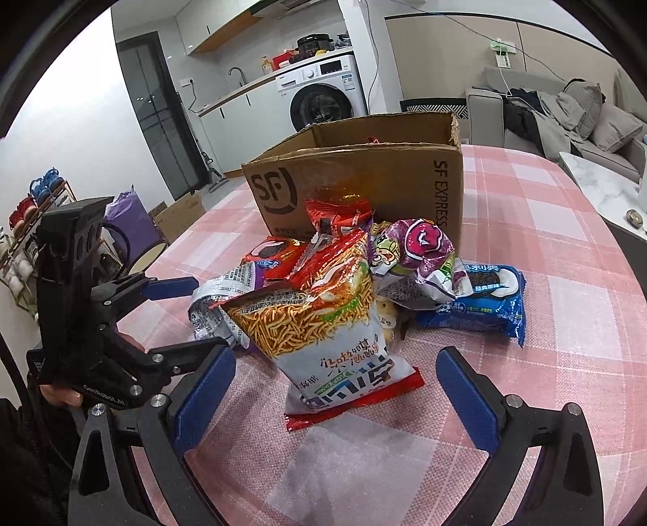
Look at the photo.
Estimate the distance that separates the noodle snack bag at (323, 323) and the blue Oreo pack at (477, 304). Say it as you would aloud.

eleven centimetres

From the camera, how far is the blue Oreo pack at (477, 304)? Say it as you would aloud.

sixteen centimetres

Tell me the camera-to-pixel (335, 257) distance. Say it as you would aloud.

thirteen centimetres

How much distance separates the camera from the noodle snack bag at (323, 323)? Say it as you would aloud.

twelve centimetres

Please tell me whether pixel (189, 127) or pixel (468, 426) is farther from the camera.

pixel (189, 127)

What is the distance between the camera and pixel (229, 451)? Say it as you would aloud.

fourteen centimetres

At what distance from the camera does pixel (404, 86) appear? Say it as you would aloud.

one hundred seventy-five centimetres

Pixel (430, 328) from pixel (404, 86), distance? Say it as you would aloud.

two hundred fifty centimetres

